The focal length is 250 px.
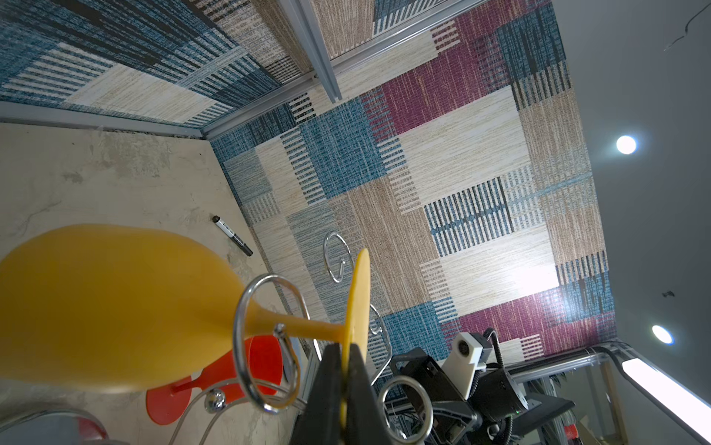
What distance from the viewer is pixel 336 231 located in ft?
2.511

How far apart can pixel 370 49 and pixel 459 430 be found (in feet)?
2.414

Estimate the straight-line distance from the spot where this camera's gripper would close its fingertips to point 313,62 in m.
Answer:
0.419

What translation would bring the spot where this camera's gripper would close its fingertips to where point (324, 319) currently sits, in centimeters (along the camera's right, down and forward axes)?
(-6.5, 27.6, 74.2)

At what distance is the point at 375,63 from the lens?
658 millimetres

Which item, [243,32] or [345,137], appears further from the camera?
[345,137]

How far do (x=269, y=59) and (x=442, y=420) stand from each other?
66.5cm

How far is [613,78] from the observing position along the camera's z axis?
1.566m

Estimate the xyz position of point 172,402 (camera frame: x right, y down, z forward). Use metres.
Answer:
(-0.252, 0.258, 0.367)

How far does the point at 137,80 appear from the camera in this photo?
0.401m

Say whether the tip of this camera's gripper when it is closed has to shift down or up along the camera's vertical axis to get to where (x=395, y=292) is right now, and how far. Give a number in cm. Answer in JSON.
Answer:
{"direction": "down", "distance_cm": 17.8}

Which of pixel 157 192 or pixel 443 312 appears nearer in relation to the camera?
pixel 157 192

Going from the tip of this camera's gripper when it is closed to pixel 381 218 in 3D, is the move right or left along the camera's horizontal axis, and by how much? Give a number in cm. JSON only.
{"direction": "right", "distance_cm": 11.1}

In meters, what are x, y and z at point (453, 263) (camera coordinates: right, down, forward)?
(0.332, 0.134, 0.749)

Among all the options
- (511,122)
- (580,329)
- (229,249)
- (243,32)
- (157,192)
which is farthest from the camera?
(580,329)

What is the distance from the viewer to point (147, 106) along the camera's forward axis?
483mm

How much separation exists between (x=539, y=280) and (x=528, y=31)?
0.628 metres

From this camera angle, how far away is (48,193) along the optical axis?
12.26 inches

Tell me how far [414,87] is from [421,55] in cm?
7.3

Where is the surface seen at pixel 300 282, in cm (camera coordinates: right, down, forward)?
(-14.4, 20.5, 81.8)

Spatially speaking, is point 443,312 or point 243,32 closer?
point 243,32

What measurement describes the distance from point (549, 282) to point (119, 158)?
3.520 feet

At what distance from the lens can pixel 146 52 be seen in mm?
358

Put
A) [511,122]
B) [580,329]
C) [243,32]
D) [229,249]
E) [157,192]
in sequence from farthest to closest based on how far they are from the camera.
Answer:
[580,329]
[511,122]
[229,249]
[157,192]
[243,32]

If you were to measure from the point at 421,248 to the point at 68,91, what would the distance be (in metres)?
0.785

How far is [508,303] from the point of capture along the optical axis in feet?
2.509

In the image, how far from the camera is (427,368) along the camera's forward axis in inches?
16.27
